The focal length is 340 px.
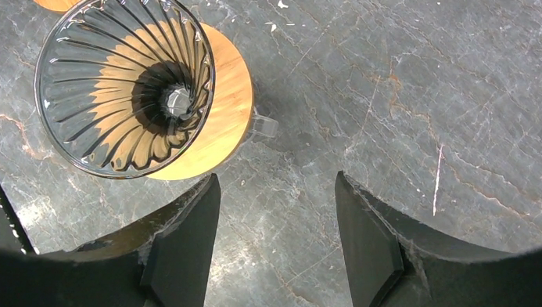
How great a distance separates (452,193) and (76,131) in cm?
31.6

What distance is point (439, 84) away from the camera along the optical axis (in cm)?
32.1

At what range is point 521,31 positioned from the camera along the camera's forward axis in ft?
1.032

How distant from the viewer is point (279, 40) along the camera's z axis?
13.28 inches

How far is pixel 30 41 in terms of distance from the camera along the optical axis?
36.4cm

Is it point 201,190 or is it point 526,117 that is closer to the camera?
point 201,190

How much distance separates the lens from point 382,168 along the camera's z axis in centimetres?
32.6

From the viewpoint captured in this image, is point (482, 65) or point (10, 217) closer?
point (482, 65)

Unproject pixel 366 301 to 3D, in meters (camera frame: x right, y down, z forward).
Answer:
(0.028, 0.043, 0.098)

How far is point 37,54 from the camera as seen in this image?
363 mm

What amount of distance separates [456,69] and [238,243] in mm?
272

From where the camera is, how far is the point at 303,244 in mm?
332

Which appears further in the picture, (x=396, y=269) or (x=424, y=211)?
(x=424, y=211)

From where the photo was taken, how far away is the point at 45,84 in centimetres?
20.0

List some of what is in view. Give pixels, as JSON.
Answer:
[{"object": "glass dripper", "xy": [127, 84]}]

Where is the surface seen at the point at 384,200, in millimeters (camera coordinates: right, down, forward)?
(110, 45, 325)

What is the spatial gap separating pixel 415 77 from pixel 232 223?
0.230 metres

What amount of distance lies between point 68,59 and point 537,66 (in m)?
0.396
